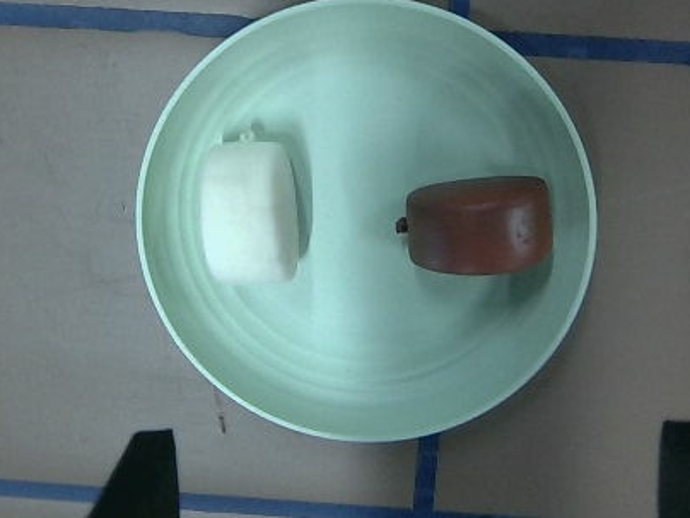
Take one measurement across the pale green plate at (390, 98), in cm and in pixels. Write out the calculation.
Real size: about 19.7 cm
Opposite edges: (137, 218), (595, 218)
Size in pixels = 595 - 137 = 458 px
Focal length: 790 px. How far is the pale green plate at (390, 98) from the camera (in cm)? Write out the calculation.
Depth = focal length * real size / size in pixels = 790 * 19.7 / 458 = 34.0 cm
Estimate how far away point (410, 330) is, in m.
0.375
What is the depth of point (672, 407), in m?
0.383
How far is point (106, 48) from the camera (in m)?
0.357
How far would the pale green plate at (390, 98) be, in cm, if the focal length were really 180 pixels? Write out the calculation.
Depth = focal length * real size / size in pixels = 180 * 19.7 / 458 = 7.7 cm
